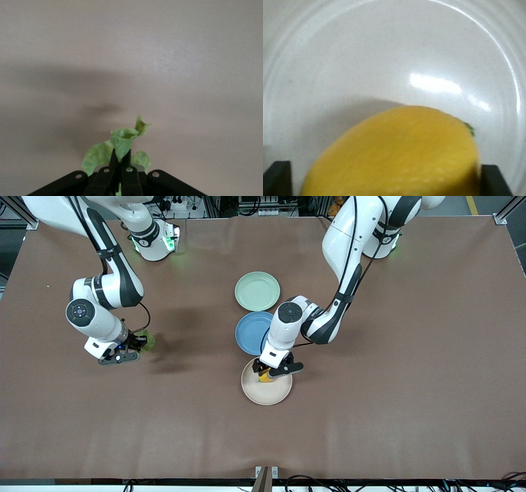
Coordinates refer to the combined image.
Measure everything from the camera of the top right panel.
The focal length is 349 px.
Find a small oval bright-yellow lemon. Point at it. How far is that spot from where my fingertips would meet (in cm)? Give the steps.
Where the fingertips would meet: pixel (385, 183), depth: about 16.4 cm
Small oval bright-yellow lemon: pixel (391, 185), depth: about 12.7 cm
Forward = object depth - fingertip depth = 12.7 - 16.4 = -3.7 cm
Right of the fingertips: about 0.5 cm
Down from the fingertips: about -1.3 cm
Straight-line distance = sqrt(forward^2 + right^2 + down^2) = sqrt((-3.7)^2 + 0.5^2 + (-1.3)^2) = 4.0 cm
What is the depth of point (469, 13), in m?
0.195
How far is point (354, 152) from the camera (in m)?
0.137
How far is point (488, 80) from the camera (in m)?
0.199
